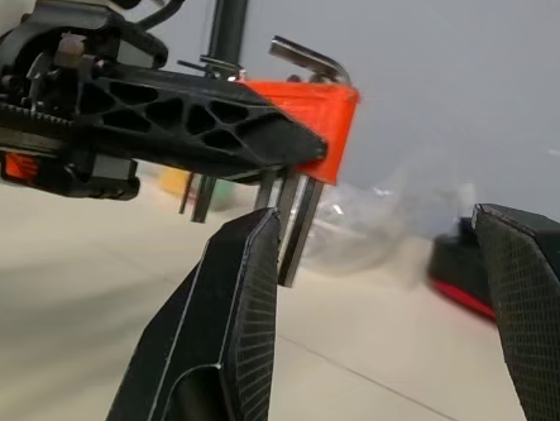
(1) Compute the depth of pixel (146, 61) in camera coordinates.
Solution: 17.5 centimetres
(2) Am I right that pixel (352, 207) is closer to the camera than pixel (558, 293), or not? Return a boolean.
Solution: False
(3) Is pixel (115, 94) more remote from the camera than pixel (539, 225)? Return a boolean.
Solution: True
